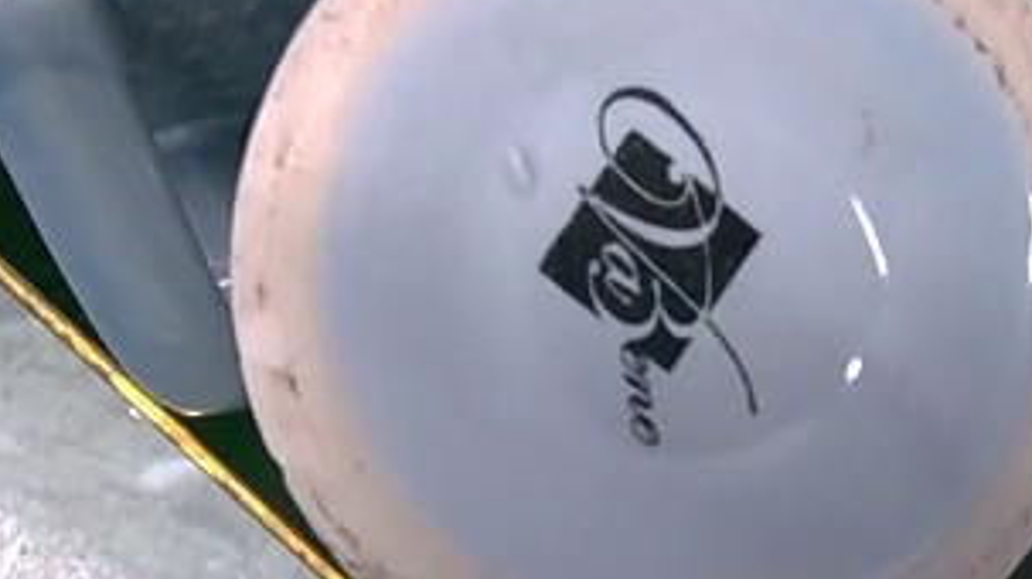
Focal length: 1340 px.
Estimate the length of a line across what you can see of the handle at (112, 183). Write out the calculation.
Physical size ≈ 1.3 cm
Edges: (39, 227), (162, 154)
Apparent size = √((162 − 39)² + (227 − 154)²) = 143 px
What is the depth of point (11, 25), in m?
0.109
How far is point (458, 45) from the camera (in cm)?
9.6
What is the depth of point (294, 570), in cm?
19.7
